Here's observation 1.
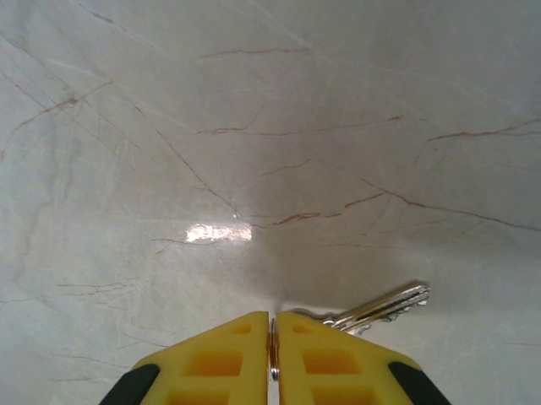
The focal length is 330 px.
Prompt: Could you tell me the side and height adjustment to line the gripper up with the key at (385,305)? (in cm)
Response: 3.1 centimetres to the right and 0.6 centimetres up.

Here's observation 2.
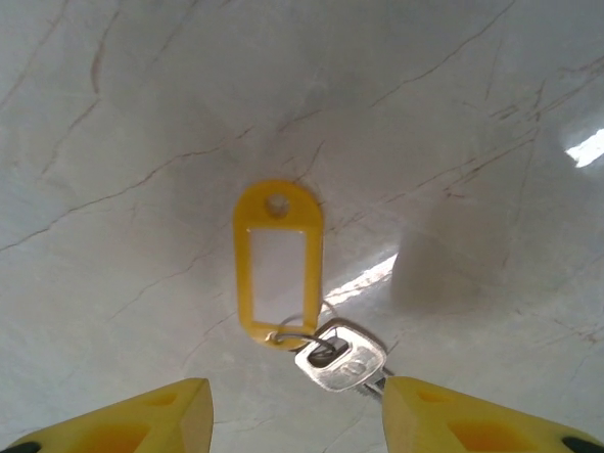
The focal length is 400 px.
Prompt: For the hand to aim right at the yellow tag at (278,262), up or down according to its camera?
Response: Up.

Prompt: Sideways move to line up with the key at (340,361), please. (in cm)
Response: 1.3 centimetres to the right.

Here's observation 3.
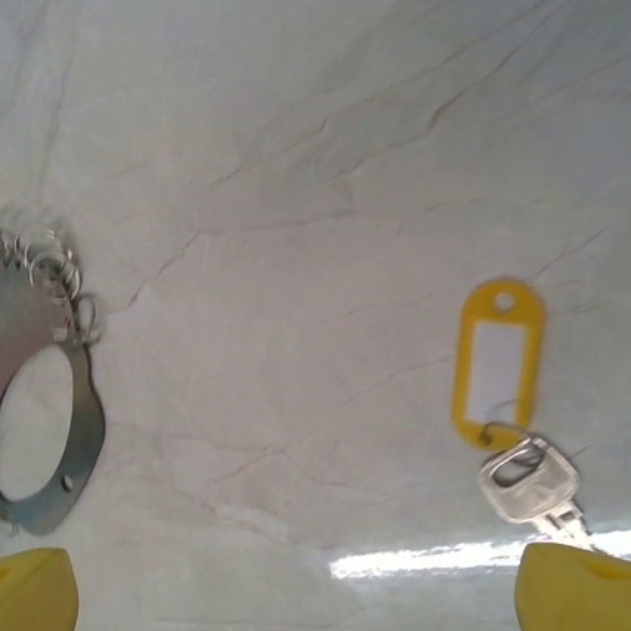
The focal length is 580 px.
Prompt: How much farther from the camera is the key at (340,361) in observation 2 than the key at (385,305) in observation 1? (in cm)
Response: 2.5 centimetres.

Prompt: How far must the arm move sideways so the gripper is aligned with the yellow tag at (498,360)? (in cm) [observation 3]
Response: 5.9 centimetres to the right.

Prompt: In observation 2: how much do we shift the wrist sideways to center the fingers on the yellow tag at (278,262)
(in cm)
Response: 0.4 centimetres to the left.

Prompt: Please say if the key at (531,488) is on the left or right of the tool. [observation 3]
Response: Right.

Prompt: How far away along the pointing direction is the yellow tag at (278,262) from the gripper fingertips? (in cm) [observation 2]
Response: Approximately 2.5 centimetres.

